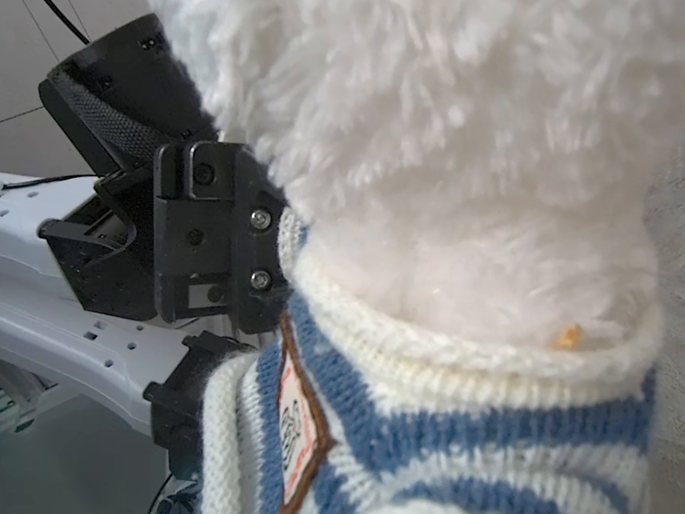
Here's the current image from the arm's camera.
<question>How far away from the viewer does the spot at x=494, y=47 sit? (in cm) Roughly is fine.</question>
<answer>approx. 7cm</answer>
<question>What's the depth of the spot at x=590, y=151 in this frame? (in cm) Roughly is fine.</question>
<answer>approx. 7cm</answer>
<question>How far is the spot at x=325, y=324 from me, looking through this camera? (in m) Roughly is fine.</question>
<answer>approx. 0.10m</answer>
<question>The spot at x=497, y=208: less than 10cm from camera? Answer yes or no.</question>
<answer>yes</answer>
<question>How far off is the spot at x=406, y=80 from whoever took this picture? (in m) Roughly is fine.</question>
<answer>approx. 0.07m</answer>
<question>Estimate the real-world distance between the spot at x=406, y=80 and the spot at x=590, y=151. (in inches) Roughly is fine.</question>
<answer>approx. 1in</answer>
